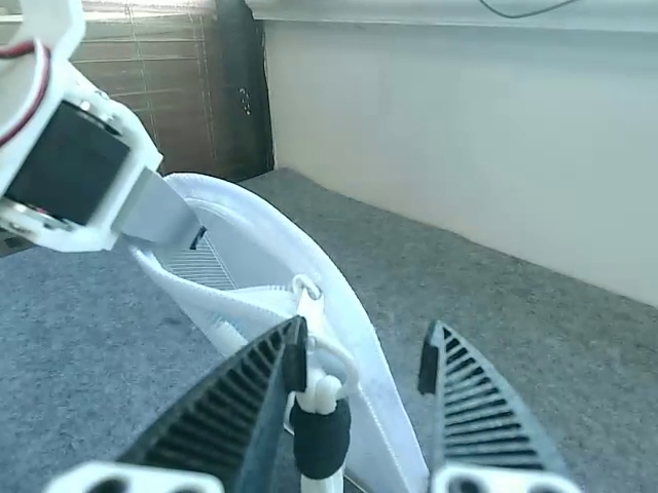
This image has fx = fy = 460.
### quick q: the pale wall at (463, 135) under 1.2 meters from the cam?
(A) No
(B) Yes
B

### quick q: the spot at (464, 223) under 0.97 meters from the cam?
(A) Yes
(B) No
A

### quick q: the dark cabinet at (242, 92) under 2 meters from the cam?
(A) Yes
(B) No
A

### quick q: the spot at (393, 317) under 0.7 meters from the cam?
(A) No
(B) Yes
B

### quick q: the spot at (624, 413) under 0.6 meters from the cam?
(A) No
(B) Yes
B

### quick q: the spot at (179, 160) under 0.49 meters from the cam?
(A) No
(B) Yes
A

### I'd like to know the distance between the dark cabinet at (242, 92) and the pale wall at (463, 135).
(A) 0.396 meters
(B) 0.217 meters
A

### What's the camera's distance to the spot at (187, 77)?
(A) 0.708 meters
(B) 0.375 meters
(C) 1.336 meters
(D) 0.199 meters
A

